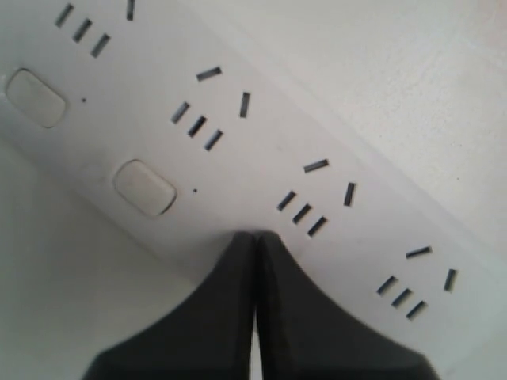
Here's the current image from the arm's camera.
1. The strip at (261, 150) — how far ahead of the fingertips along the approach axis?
1.4 centimeters
